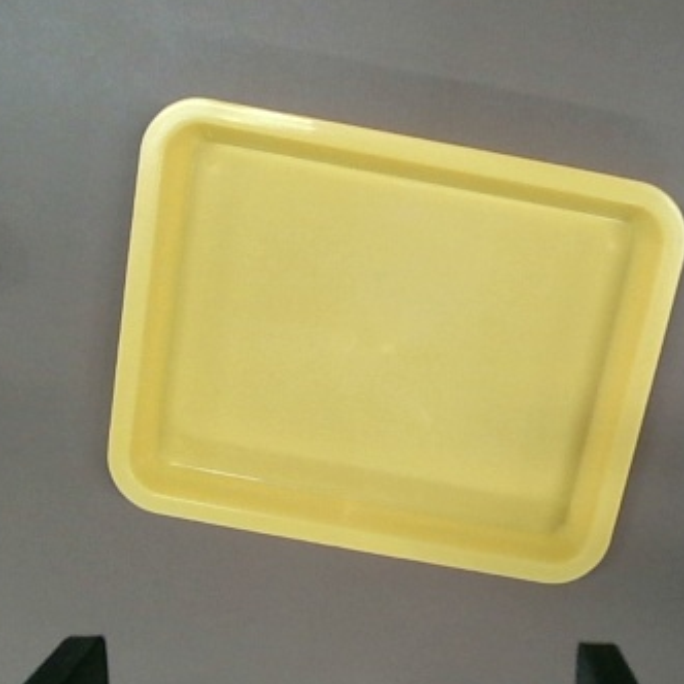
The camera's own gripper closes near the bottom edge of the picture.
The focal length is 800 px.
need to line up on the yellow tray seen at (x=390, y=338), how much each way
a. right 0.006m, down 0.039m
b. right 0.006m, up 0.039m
b
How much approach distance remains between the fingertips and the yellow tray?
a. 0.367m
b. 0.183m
a
